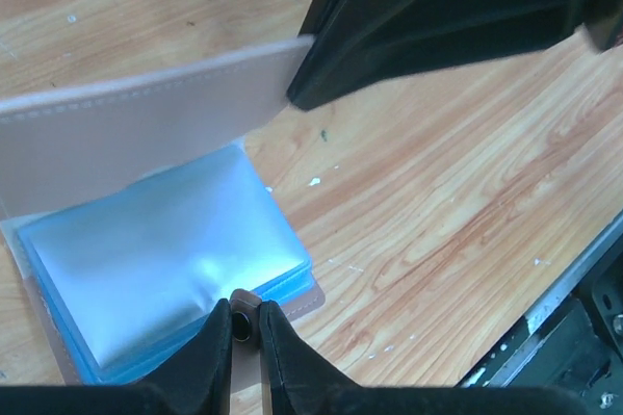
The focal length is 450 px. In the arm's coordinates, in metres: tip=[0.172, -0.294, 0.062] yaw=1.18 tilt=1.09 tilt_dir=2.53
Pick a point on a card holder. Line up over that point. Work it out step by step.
Card holder: pixel (146, 228)
Going straight down, the gripper lands at: (206, 314)
Gap right in the image ≈ -0.032 m
Gap up in the image ≈ 0.029 m
Image right, in the arm's axes = (cos(yaw), sin(yaw)) = (cos(1.18), sin(1.18)) = (0.381, 0.925)
Image up, in the arm's axes = (-sin(yaw), cos(yaw)) = (-0.925, 0.381)
Move = gap right * image right + gap up * image up = -0.032 * (0.381, 0.925) + 0.029 * (-0.925, 0.381) = (-0.039, -0.019) m
New position = tip + move = (0.172, -0.294) + (-0.039, -0.019) = (0.133, -0.313) m
Length of the move = sqrt((-0.039)^2 + (-0.019)^2) = 0.043 m
Lined up before the move (within 0.02 m)? 0.043 >= 0.02, so no
